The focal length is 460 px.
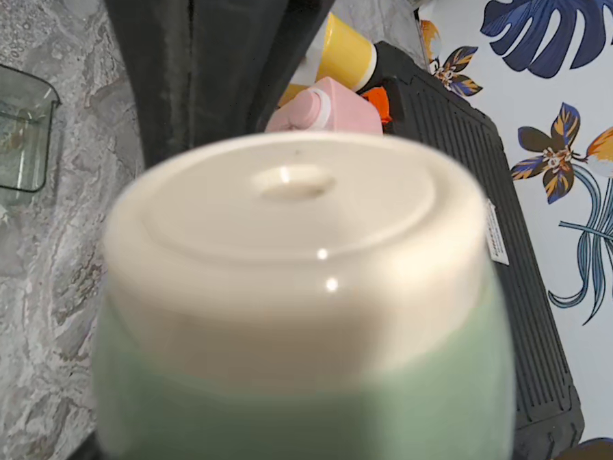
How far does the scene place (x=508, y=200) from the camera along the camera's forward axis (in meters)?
0.559

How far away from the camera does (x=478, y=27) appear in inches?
28.99

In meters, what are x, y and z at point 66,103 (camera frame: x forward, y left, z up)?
(0.257, 0.139, 0.069)

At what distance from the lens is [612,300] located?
57.5 cm

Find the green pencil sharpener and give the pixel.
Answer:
[298, 224]

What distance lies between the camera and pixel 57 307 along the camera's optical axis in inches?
9.02

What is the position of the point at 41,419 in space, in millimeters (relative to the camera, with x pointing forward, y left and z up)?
(213, 120, -79)

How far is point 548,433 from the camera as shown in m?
0.441

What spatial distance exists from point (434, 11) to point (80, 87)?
707 millimetres

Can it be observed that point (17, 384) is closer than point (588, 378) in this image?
Yes

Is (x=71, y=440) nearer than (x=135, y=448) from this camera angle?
No

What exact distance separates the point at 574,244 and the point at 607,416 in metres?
0.190

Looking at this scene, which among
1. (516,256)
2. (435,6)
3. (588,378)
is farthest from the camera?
(435,6)

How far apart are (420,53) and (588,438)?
1.770ft

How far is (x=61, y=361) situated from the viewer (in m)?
0.225

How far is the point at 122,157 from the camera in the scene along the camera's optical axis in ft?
0.905

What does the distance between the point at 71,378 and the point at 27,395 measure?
0.020 meters

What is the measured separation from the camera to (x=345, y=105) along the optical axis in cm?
33.7
